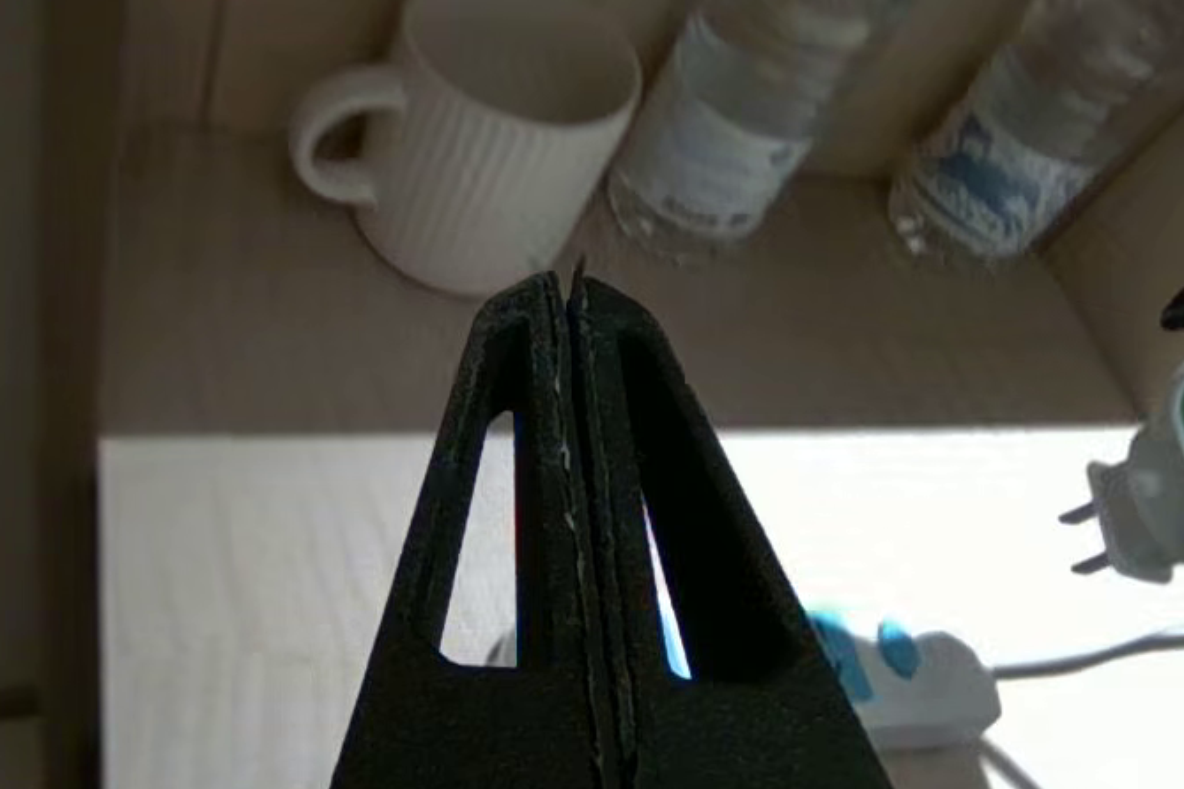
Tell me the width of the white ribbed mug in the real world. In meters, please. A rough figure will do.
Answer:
0.12 m
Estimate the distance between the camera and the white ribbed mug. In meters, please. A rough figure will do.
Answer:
0.42 m
